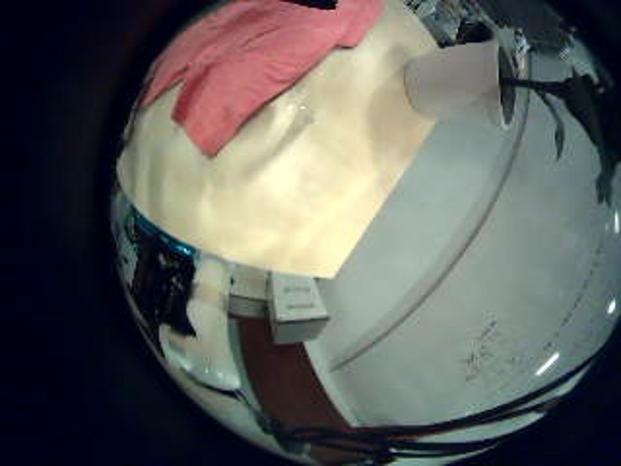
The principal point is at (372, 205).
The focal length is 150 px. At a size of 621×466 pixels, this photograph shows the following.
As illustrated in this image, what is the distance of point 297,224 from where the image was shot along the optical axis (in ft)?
0.97

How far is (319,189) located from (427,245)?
62.9cm

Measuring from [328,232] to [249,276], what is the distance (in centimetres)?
143.4

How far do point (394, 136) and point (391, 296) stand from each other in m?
0.81

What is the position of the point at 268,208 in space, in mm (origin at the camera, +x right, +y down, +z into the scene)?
(-205, 7, 249)

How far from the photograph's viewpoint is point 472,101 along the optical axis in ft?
0.61

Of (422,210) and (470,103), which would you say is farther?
(422,210)

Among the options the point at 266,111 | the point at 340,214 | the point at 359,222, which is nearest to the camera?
the point at 266,111

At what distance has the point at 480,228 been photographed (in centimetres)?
57.2

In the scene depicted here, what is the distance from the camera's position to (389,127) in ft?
1.01

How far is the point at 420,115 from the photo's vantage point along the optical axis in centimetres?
33.5

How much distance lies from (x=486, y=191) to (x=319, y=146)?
2.417 feet

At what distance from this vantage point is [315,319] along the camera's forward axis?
811 mm

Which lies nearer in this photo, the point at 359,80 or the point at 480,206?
the point at 359,80

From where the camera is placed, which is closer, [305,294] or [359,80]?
[359,80]

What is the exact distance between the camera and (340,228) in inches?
14.27

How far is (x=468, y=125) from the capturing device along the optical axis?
0.72 meters

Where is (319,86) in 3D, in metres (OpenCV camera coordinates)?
(-0.094, -0.209, 0.201)

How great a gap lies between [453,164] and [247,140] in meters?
0.88

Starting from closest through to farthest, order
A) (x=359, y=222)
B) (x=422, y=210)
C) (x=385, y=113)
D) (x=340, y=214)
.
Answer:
(x=385, y=113), (x=340, y=214), (x=359, y=222), (x=422, y=210)

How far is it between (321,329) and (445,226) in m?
1.20

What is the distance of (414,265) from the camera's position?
28.62 inches

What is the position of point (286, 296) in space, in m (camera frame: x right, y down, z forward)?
(-0.629, 0.661, 0.848)
